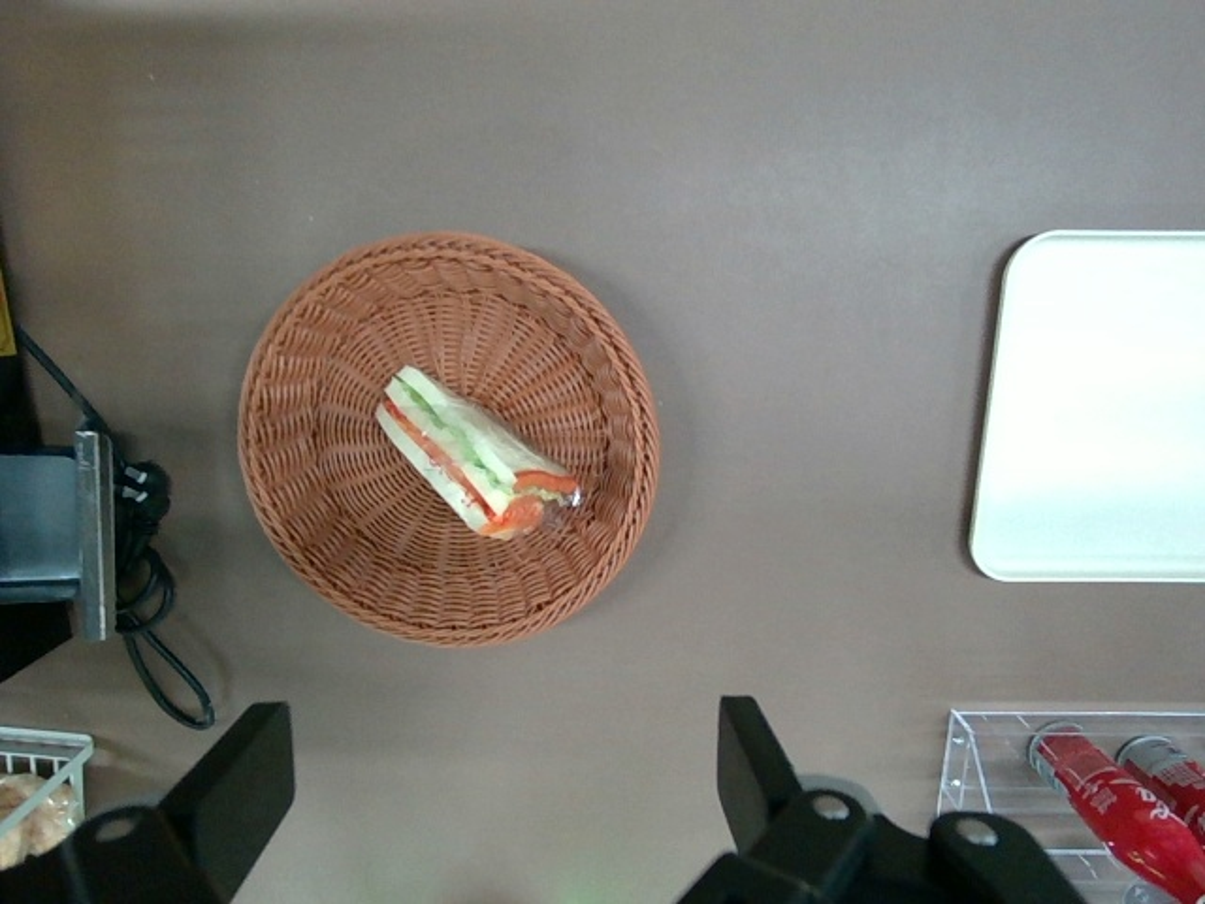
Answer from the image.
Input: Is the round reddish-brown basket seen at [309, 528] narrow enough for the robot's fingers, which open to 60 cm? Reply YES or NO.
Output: YES
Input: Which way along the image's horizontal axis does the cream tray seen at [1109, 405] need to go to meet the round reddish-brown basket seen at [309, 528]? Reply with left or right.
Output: Left
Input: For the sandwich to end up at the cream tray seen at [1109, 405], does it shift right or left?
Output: Right
